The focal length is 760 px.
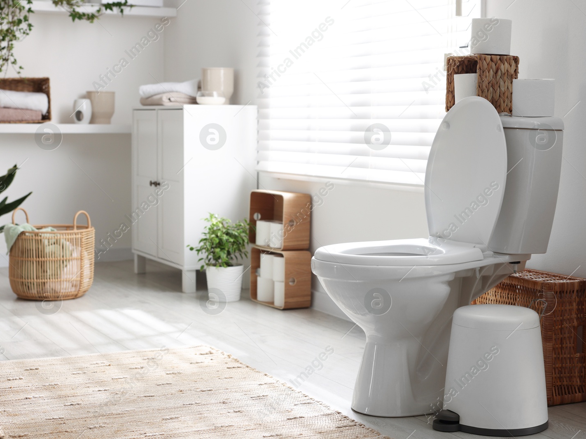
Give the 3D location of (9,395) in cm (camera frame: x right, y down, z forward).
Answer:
(-87, 54, 232)

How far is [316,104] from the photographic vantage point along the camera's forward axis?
11.8ft

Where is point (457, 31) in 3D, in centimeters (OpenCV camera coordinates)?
(60, -69, 278)

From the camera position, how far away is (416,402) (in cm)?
223

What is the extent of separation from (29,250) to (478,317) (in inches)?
95.7

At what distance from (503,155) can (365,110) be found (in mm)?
1110

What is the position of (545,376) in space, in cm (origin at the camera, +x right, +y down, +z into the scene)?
(76, 47, 227)

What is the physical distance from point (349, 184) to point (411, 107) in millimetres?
538

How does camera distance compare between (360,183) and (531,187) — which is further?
(360,183)

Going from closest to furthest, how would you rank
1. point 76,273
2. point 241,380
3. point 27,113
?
point 241,380 < point 76,273 < point 27,113

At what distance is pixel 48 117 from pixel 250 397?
300 centimetres

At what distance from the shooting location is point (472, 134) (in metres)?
2.32

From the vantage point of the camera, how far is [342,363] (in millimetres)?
2734

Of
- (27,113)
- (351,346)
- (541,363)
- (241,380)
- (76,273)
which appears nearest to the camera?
(541,363)

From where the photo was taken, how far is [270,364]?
270 cm

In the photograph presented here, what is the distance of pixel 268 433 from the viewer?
6.65ft

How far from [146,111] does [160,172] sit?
0.39 m

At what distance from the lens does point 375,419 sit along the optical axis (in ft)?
7.18

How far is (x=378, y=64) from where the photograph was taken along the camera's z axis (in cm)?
316

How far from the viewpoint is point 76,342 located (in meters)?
3.00

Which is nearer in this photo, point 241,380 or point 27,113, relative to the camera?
point 241,380

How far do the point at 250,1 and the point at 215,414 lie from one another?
2576 mm
